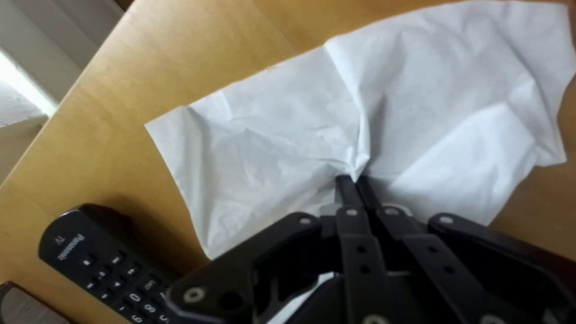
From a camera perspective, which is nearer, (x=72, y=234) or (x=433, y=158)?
(x=433, y=158)

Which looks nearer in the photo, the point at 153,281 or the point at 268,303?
the point at 268,303

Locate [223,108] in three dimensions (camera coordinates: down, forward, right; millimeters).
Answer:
(-26, 158, -32)

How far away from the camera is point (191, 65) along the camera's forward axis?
0.507 feet

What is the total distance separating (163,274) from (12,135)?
0.42 meters

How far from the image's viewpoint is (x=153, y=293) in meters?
0.18

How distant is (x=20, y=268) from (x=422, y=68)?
0.28 metres

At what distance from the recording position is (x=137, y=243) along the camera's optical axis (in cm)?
18.5

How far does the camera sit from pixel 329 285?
3.59 inches

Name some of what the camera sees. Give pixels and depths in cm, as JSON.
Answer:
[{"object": "Panasonic remote", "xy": [110, 265], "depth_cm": 18.0}, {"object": "paper towel", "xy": [311, 130], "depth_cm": 15.6}]

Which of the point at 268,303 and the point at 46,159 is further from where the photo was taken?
the point at 46,159

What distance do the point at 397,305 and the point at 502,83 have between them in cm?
11.3

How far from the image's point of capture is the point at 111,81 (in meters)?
0.16

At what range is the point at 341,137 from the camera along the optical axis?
0.15m

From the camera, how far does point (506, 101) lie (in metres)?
0.14

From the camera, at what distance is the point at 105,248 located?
0.579ft

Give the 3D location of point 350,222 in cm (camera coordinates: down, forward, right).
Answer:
(2.1, 11.9, 2.2)

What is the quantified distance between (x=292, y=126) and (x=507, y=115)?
9.2 centimetres
